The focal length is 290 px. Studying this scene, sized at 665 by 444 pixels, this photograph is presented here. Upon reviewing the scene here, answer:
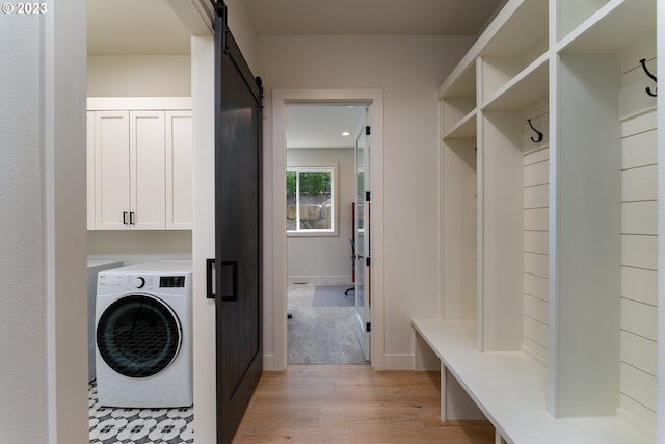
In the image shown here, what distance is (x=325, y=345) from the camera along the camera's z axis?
2.98m

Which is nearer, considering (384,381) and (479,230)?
(479,230)

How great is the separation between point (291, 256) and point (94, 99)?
13.9 feet

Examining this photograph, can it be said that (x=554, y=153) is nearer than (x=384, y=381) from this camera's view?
Yes

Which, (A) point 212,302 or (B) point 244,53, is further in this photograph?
(B) point 244,53

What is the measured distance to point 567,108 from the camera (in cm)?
116

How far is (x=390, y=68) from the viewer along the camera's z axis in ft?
8.19

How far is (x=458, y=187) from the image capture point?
8.07ft

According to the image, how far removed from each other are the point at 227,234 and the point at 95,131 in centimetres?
168

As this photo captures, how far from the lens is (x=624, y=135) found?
1.16m

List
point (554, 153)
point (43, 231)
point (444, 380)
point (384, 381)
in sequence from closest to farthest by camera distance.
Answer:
1. point (43, 231)
2. point (554, 153)
3. point (444, 380)
4. point (384, 381)

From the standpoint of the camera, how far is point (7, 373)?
23.6 inches

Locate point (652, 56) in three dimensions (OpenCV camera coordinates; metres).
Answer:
(1.17, -0.60, 1.07)

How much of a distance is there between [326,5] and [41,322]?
241 centimetres

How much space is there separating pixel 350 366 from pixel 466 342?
3.42 ft

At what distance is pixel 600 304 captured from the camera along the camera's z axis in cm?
116

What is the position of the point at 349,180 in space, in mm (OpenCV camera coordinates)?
(354, -859, 6082)

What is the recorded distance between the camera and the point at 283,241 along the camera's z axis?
8.16ft

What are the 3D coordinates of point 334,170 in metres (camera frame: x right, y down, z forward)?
(0.03, -1.07, 6.04)

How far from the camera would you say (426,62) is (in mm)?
2498

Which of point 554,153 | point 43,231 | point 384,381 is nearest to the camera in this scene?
point 43,231

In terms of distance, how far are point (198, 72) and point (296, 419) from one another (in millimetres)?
2105

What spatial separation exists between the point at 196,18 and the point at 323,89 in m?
1.23
